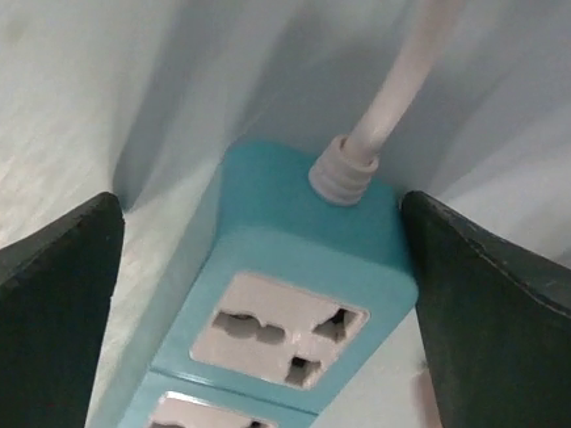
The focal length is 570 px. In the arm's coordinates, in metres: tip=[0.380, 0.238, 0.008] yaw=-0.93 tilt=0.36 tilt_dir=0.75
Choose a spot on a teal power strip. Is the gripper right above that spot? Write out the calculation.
Teal power strip: at (289, 292)
Spot straight below the gripper: (257, 202)
Offset right in the image ≈ 0.008 m
Offset up in the image ≈ -0.005 m
Image right, in the arm's axes = (cos(yaw), sin(yaw)) = (cos(-0.93), sin(-0.93)) = (0.598, -0.802)
Image up, in the arm's axes = (-sin(yaw), cos(yaw)) = (0.802, 0.598)
Move = offset right · image right + offset up · image up = 0.008 · (0.598, -0.802) + (-0.005) · (0.802, 0.598) = (0.001, -0.009) m
Target = tip + move = (0.380, 0.238) + (0.001, -0.009) = (0.381, 0.229) m
Distance to move = √(0.001² + (-0.009)²) = 0.009 m
Lined up (within 0.02 m)? 0.009 < 0.02, so yes
